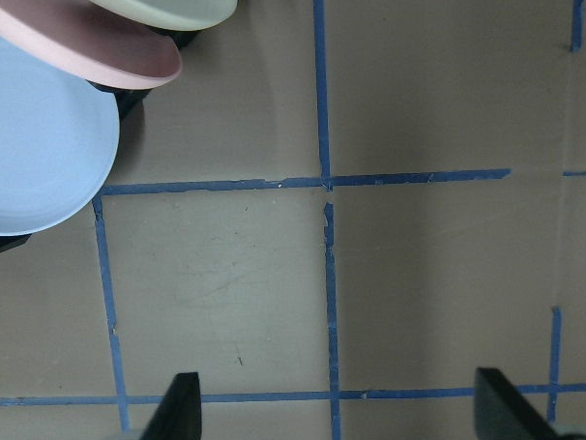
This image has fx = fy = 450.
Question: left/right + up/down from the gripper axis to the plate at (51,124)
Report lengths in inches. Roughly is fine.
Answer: 10 inches left, then 5 inches up

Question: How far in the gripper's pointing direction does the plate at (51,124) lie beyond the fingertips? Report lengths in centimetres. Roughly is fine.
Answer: 28 centimetres

